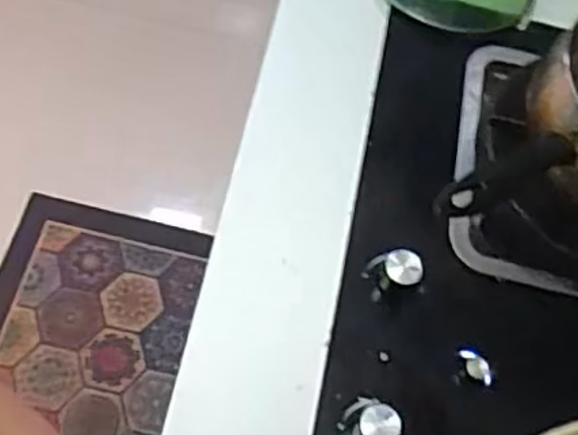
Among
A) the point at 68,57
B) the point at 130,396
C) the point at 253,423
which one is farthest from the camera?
the point at 68,57

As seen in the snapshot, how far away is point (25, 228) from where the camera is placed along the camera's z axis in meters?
1.480

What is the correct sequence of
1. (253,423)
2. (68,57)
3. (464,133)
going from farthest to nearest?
(68,57), (464,133), (253,423)

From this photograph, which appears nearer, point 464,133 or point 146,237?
point 464,133

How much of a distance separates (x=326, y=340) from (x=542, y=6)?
0.624 meters

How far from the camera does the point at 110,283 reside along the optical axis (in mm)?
1439

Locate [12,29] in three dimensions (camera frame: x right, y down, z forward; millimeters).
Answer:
(-685, -467, 1948)

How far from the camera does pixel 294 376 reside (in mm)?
626

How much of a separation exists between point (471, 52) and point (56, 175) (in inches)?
63.51

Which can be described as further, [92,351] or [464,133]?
[92,351]

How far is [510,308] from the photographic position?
684mm

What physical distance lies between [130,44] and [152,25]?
75 mm

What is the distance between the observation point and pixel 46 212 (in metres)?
1.507

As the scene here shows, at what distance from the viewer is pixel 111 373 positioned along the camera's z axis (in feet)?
4.449

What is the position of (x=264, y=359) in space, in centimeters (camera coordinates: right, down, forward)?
(-1.9, 11.3, 63.0)

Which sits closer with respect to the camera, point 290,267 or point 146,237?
point 290,267

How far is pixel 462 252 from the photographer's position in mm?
696

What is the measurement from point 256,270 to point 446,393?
0.606 ft

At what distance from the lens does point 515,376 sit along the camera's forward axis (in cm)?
65.3

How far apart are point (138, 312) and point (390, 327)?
84.6 centimetres

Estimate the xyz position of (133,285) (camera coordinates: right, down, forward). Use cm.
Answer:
(-28.5, 12.4, 145.1)

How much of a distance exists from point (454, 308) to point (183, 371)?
0.772 feet

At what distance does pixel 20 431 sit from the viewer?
391mm
